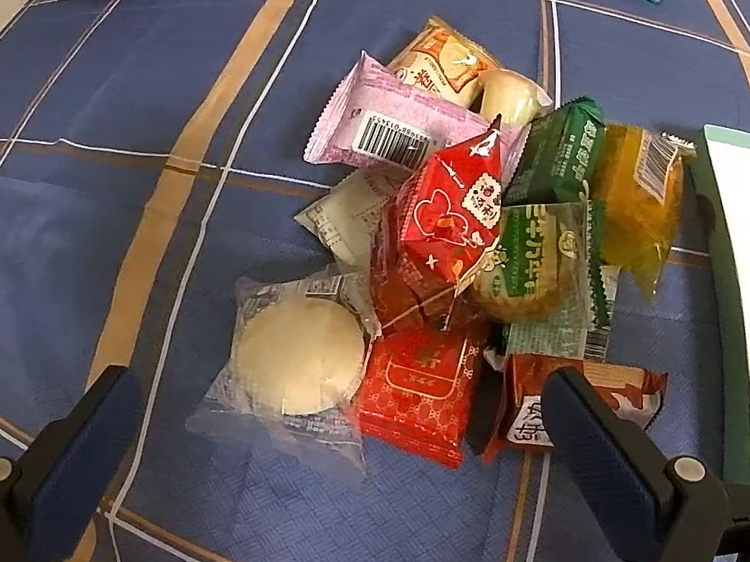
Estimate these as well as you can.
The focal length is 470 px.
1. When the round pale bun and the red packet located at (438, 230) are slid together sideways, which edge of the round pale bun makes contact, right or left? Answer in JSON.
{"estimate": "right"}
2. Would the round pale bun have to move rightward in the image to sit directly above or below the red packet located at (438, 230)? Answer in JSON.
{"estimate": "yes"}
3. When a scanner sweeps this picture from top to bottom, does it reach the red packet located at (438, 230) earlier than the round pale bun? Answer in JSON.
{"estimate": "yes"}
